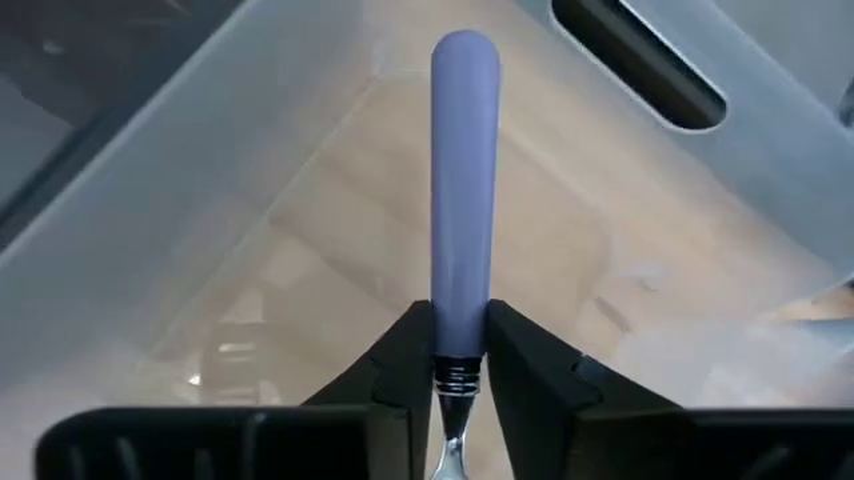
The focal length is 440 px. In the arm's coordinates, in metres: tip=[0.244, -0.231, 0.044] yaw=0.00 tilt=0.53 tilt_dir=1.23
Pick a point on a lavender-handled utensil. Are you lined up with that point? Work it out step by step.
Lavender-handled utensil: at (463, 188)
Spot straight below the gripper: (466, 316)
Offset right in the image ~ -0.004 m
Offset up in the image ~ 0.029 m
Image right, in the arm's axes = (cos(yaw), sin(yaw)) = (cos(0.00), sin(0.00)) = (1.000, 0.000)
Image up, in the arm's axes = (-sin(yaw), cos(yaw)) = (0.000, 1.000)
Move = offset right * image right + offset up * image up = -0.004 * (1.000, 0.000) + 0.029 * (0.000, 1.000) = (-0.004, 0.029) m
Target = tip + move = (0.244, -0.231) + (-0.004, 0.029) = (0.240, -0.202) m
Length of the move = sqrt((-0.004)**2 + 0.029**2) = 0.029 m
Lined up (within 0.02 m)? 0.029 >= 0.02, so no
